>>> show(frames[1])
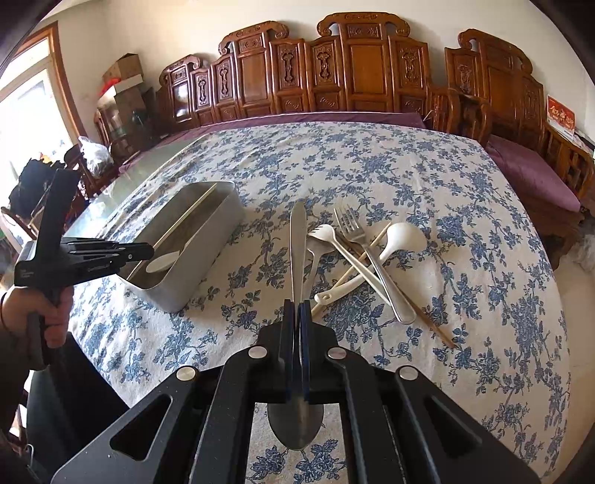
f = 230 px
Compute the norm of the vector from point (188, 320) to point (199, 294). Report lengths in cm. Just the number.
3.7
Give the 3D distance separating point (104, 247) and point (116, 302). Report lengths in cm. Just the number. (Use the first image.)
11.9
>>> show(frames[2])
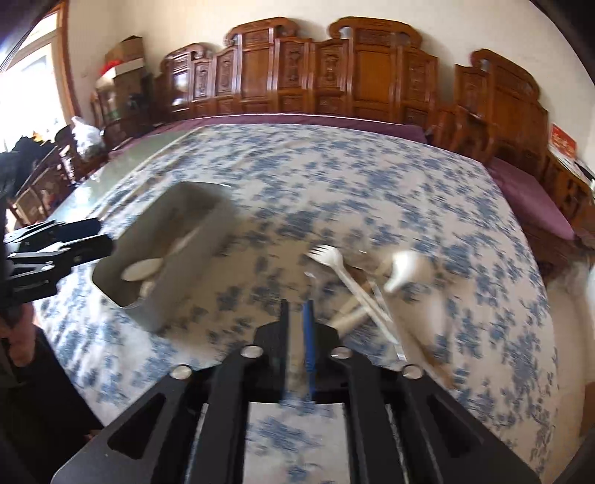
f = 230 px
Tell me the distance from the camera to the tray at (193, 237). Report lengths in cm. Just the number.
23.2
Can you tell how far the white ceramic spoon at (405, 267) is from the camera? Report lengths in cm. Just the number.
22.8
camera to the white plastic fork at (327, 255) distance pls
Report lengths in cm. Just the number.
24.3
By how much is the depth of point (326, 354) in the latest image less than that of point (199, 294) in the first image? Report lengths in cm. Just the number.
18.6
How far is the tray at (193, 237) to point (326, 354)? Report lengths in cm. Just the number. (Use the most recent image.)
20.3
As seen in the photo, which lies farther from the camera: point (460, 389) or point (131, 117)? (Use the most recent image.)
point (131, 117)
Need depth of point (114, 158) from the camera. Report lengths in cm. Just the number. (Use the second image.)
69.2
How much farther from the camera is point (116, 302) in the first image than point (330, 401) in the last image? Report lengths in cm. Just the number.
21.0
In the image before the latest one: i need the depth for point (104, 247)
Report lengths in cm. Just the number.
20.8
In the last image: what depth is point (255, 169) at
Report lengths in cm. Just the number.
43.2
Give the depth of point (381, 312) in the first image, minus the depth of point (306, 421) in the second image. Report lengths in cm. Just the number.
6.3
